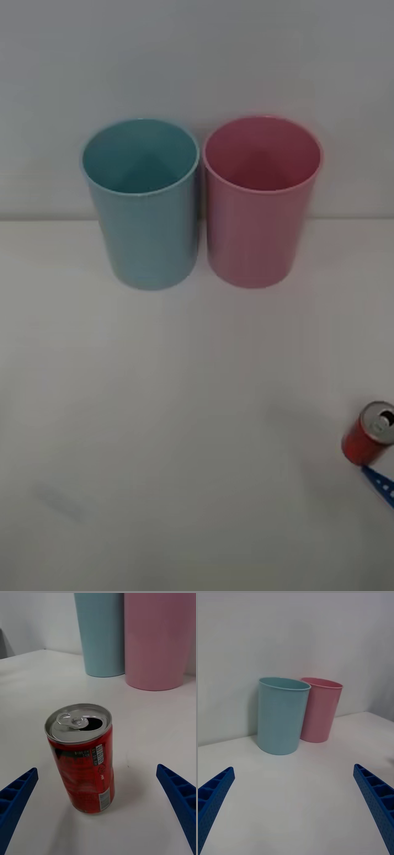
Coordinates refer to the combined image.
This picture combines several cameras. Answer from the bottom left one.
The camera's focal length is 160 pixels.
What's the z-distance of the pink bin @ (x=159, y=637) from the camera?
31.6 cm
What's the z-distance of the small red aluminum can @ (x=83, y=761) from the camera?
11.4 cm
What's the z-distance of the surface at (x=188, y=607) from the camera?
28.7 cm
